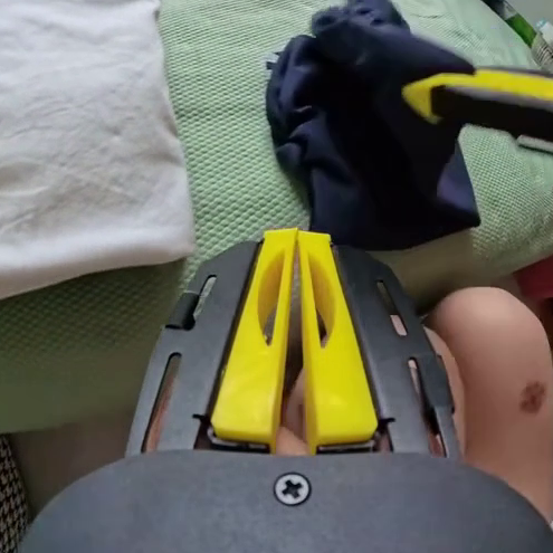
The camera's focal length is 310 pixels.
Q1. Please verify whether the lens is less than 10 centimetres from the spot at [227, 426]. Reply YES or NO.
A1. YES

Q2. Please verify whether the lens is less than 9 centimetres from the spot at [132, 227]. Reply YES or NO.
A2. NO

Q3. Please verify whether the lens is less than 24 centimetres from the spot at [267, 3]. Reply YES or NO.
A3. NO

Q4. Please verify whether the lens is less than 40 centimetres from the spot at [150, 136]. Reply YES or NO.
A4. YES

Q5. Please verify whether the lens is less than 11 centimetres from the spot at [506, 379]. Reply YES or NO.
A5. NO

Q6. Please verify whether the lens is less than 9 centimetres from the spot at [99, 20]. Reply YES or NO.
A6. NO

